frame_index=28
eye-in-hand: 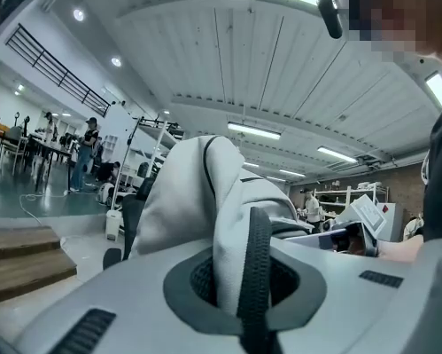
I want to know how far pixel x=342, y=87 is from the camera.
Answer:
1.22 m
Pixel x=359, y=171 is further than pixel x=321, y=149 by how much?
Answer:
0.39 m
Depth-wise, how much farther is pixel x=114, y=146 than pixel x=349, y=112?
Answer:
3.67 m
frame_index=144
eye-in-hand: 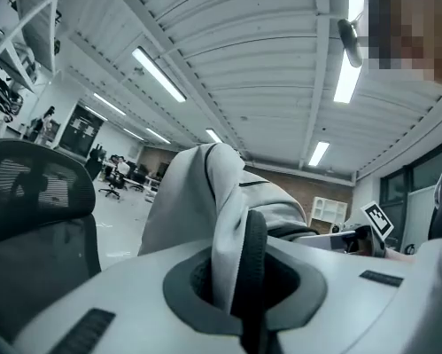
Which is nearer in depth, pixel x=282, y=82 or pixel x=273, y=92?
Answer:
Pixel x=282, y=82
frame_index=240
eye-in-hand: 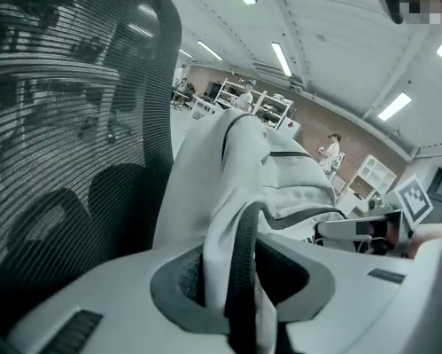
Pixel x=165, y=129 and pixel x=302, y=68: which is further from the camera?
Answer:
Pixel x=302, y=68
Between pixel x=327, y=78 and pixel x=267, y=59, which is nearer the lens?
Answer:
Pixel x=327, y=78
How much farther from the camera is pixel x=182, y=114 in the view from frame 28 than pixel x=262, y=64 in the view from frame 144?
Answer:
2.15 m
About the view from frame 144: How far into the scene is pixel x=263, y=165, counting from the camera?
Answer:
4.36 m
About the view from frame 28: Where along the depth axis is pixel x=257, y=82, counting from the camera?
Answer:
1.82 m
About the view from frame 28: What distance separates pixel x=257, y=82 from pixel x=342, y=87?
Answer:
1.35 m
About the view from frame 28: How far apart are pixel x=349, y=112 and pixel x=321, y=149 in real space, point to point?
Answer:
1.11 m
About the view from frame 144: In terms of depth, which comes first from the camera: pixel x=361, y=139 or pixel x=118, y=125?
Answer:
Pixel x=361, y=139
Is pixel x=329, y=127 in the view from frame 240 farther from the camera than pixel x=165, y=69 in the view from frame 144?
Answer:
Yes
